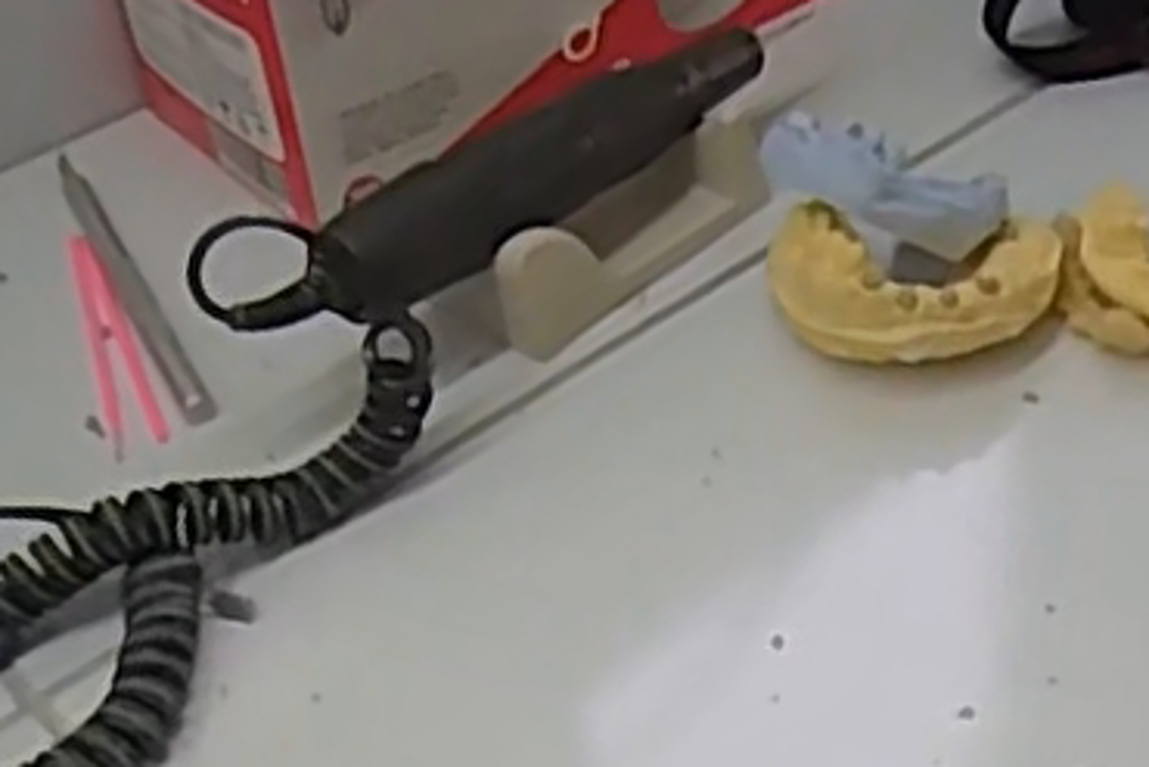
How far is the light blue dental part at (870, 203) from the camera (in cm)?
44.2
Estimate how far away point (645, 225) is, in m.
0.458
